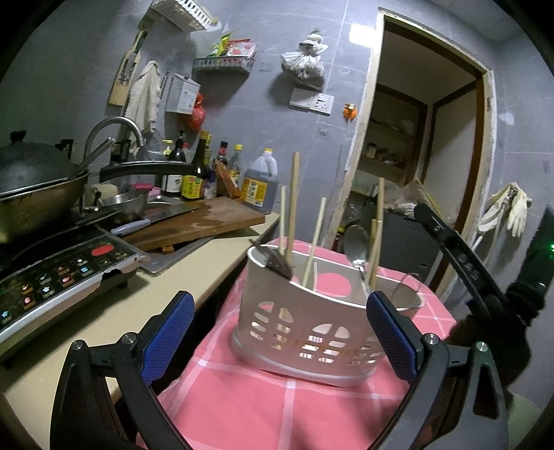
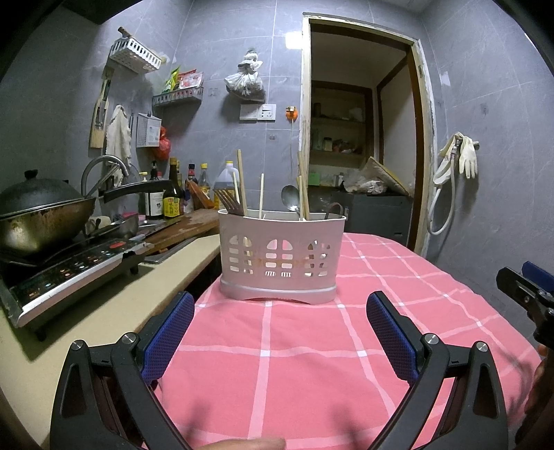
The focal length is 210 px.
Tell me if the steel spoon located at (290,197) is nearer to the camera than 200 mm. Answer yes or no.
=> No
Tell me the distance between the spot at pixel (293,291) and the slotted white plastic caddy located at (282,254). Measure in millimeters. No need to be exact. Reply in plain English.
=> roughly 59 mm
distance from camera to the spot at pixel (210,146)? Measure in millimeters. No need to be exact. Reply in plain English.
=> The depth is 945 mm.
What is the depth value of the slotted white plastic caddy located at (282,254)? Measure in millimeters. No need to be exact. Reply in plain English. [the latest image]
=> I'd estimate 287 mm.
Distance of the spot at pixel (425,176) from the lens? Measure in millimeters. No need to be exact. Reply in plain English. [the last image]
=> It's about 948 mm away.
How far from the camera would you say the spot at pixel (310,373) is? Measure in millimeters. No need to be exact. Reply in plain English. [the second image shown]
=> Roughly 168 mm from the viewpoint.
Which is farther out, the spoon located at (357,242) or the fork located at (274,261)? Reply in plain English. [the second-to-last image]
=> I think the spoon.
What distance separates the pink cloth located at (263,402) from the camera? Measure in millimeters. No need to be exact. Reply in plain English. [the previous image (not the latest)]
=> Depth: 163 mm.
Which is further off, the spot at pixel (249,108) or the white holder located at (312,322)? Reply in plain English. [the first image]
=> The spot at pixel (249,108) is deeper.
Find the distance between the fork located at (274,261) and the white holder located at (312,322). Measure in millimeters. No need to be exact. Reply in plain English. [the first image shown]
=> About 63 mm, straight-line.
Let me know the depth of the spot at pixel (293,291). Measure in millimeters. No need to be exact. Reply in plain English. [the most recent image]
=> It's roughly 301 mm from the lens.
